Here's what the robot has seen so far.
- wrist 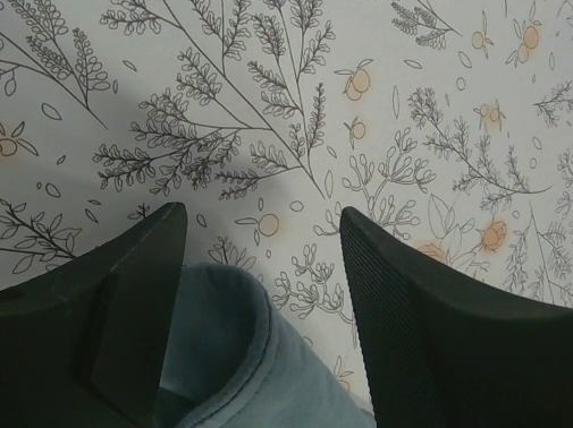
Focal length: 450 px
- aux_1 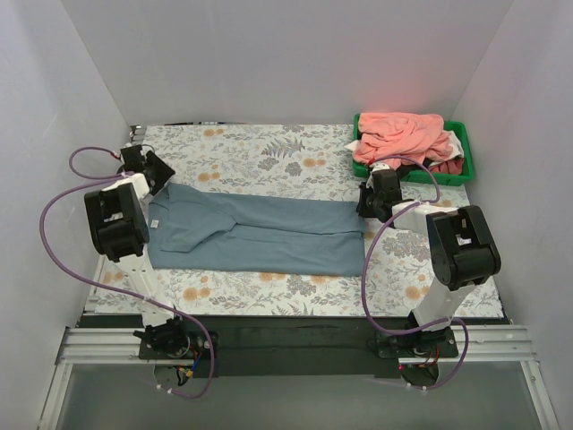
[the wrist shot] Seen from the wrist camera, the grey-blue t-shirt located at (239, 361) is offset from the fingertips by 0.2 inches left.
